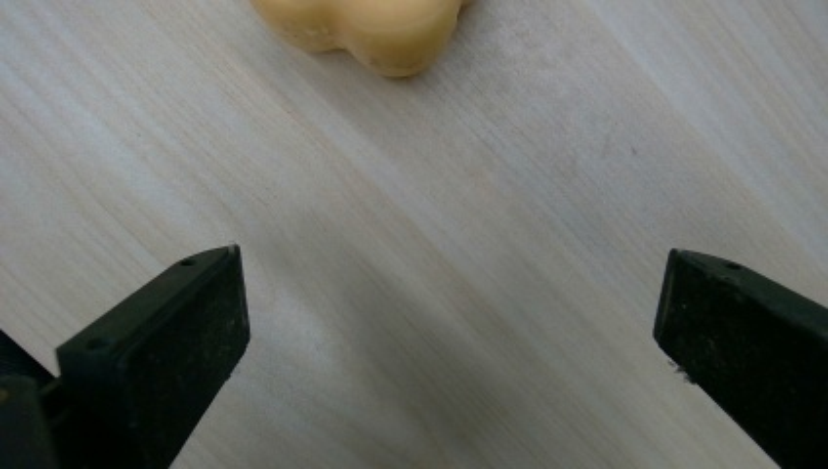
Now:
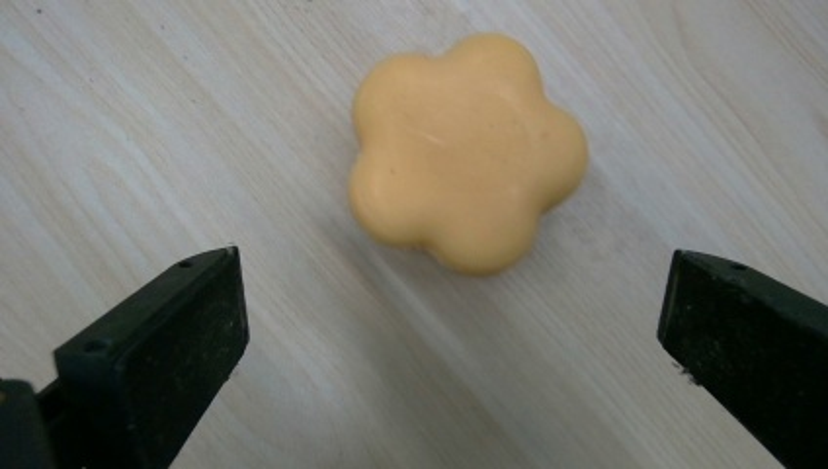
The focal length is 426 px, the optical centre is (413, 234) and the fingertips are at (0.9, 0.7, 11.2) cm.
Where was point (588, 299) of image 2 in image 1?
[535, 112]
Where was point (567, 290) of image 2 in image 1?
[510, 102]
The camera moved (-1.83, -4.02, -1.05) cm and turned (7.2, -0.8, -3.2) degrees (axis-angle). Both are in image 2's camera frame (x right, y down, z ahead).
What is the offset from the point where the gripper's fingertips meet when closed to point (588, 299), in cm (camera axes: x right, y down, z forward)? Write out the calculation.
Match in image 1: (535, 112)
Lens distortion: small
Without the rotation = (535, 112) rotated by (-7.2, 0.8, 3.2) degrees = (543, 175)
Shift in y = 175 − 299 = -124 px
Pixels from centre = 175 − 234 = -59 px
Depth = (focal length × move down − pixels from centre × move ahead) ÷ shift = (426 × (-4.02) − (-59) × (-1.05)) ÷ (-124) = (-1712.52 − 61.95) ÷ (-124) = -1774.47 ÷ (-124) = 14.3 cm
Right of the camera = (x − centre x) × depth ÷ focal length = (588 − 413) × 14.3 ÷ 426 = 5.9 cm
Down from the camera = (y − centre y) × depth ÷ focal length = (299 − 234) × 14.3 ÷ 426 = 2.2 cm
Offset = (right, down, depth) − fingertips = (5.9, 2.2, 14.3) − (0.9, 0.7, 11.2) = (5.0, 1.5, 3.1) cm
If I closed now, would that point be between the fingertips? no
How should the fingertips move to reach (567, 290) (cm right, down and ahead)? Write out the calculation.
Match in image 1: (510, 102)
Lens distortion: small
Without the rotation = (510, 102) rotated by (-7.2, 0.8, 3.2) degrees = (519, 164)
Shift in y = 164 − 290 = -126 px
Pixels from centre = 164 − 234 = -70 px
Depth = (focal length × move down − pixels from centre × move ahead) ÷ shift = (426 × (-4.02) − (-70) × (-1.05)) ÷ (-126) = (-1712.52 − 73.5) ÷ (-126) = -1786.02 ÷ (-126) = 14.2 cm
Right of the camera = (x − centre x) × depth ÷ focal length = (567 − 413) × 14.2 ÷ 426 = 5.1 cm
Down from the camera = (y − centre y) × depth ÷ focal length = (290 − 234) × 14.2 ÷ 426 = 1.9 cm
Offset = (right, down, depth) − fingertips = (5.1, 1.9, 14.2) − (0.9, 0.7, 11.2) = (4.2, 1.2, 3.0) cm
If I closed now, would that point be between the fingertips? no
